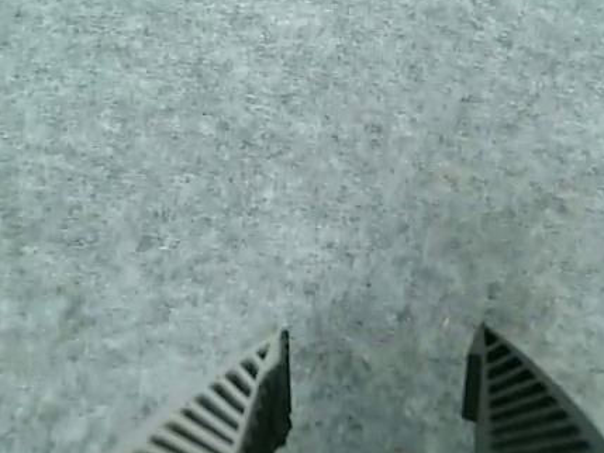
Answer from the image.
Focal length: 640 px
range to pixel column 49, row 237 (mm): 183
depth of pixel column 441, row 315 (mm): 177
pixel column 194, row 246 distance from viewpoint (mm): 183
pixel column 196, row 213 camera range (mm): 186
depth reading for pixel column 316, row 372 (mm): 172
